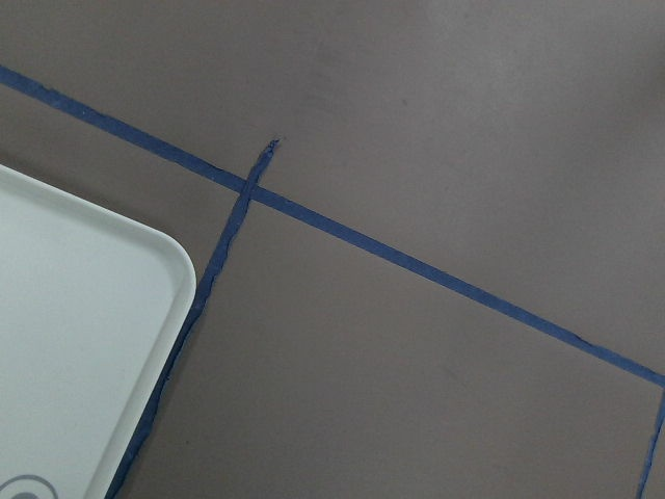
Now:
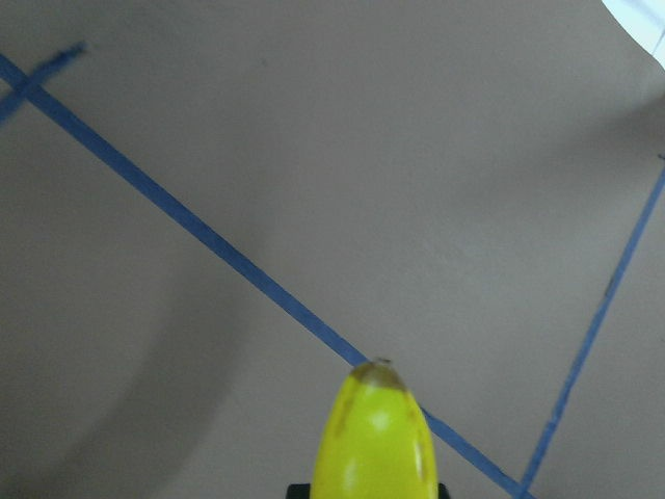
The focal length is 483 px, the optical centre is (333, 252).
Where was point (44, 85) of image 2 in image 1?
[259, 183]
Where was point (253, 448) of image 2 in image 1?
[474, 411]
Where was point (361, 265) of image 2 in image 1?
[516, 250]
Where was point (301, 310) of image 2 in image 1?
[482, 299]
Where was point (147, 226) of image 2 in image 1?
[359, 269]
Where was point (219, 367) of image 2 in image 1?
[437, 359]
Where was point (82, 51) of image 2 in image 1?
[277, 146]
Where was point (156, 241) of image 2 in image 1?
[369, 279]
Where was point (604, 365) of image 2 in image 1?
out of view
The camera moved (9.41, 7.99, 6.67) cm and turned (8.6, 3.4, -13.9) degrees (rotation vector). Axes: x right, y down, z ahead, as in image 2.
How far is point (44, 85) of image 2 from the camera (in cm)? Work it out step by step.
In image 1: (259, 183)
Lens distortion: small
Corrected for the turn = (259, 183) rotated by (-8.6, -3.4, 13.9) degrees = (241, 236)
Disparity in x = 241 − 44 = 197 px
Pixels from centre = 241 − 333 = -92 px
Depth = (focal length × move right − pixels from centre × move ahead) / disparity = (483 × 9.41 − (-92) × 6.67) / 197 = (4545.03 − (-613.64)) / 197 = 5158.67 / 197 = 26.2 cm
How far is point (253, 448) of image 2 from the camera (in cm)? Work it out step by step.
In image 1: (474, 411)
Lens distortion: small
Corrected for the turn = (474, 411) rotated by (-8.6, -3.4, 13.9) degrees = (399, 521)
Disparity in x = 399 − 253 = 146 px
Pixels from centre = 399 − 333 = 66 px
Depth = (focal length × move right − pixels from centre × move ahead) / disparity = (483 × 9.41 − 66 × 6.67) / 146 = (4545.03 − 440.22) / 146 = 4104.81 / 146 = 28.1 cm
